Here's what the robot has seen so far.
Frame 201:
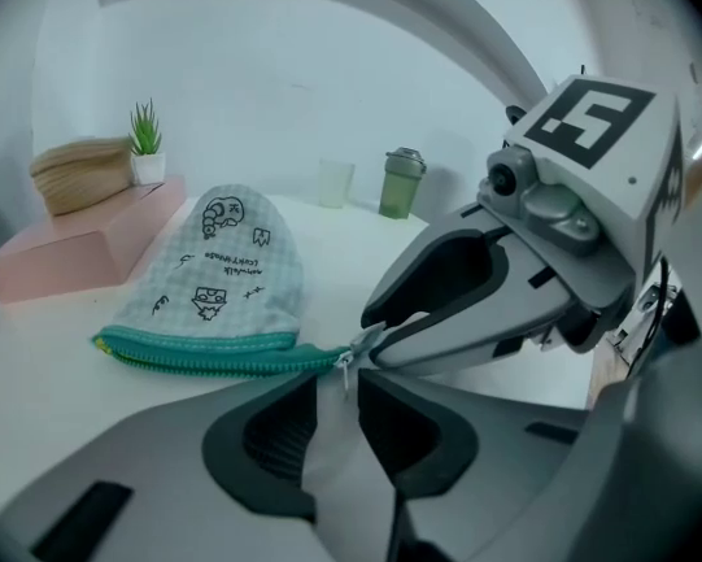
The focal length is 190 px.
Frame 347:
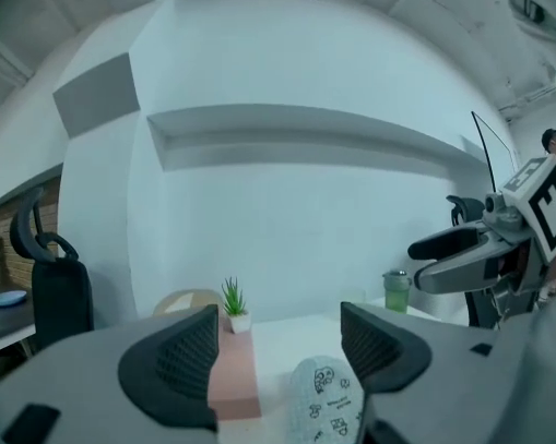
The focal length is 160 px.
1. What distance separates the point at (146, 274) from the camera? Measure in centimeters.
43.7
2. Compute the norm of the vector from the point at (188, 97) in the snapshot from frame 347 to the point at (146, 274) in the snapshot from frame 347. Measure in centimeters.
60.1
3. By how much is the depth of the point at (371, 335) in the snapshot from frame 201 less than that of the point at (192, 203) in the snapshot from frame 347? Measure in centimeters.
46.9
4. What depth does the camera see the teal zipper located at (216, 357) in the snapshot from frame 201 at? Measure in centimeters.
8.8
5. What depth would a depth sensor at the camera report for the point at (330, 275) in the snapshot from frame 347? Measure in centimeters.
63.1
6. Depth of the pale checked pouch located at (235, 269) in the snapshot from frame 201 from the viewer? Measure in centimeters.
14.5
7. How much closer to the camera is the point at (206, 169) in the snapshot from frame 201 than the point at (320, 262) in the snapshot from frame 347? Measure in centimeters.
24.7
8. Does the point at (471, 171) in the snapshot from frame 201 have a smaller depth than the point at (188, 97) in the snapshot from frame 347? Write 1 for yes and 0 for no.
0
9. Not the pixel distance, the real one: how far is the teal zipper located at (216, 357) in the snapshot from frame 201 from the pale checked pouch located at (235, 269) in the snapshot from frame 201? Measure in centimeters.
8.0
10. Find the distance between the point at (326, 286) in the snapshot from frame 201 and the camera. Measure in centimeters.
18.7
